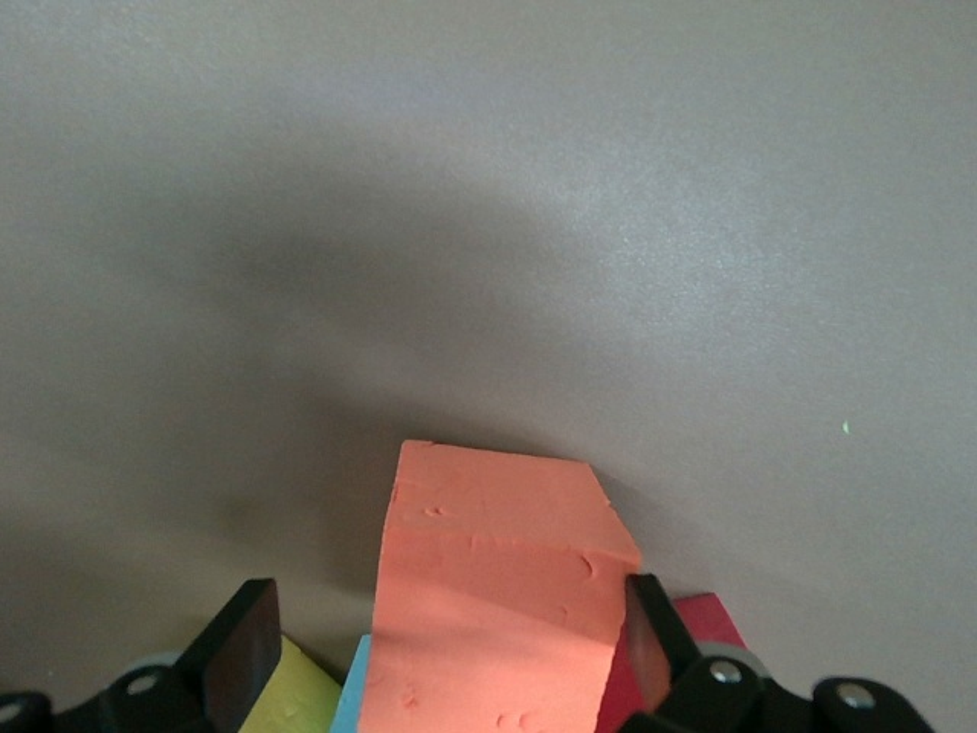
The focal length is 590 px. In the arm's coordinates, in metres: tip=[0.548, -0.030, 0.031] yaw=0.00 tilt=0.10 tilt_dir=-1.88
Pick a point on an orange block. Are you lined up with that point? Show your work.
Orange block: at (507, 558)
Spot straight below the gripper: (453, 584)
Gap right in the picture ≈ 0.015 m
Gap up in the picture ≈ 0.020 m
Picture right, in the arm's axes = (cos(yaw), sin(yaw)) = (cos(0.00), sin(0.00)) = (1.000, 0.000)
Picture up, in the arm's axes = (-sin(yaw), cos(yaw)) = (0.000, 1.000)
Move = gap right · picture right + gap up · picture up = 0.015 · (1.000, 0.000) + 0.020 · (0.000, 1.000) = (0.015, 0.020) m
Goal = tip + move = (0.548, -0.030) + (0.015, 0.020) = (0.563, -0.010) m
Distance to move = √(0.015² + 0.020²) = 0.025 m
Lined up (within 0.02 m)? 0.025 ≥ 0.02, so no
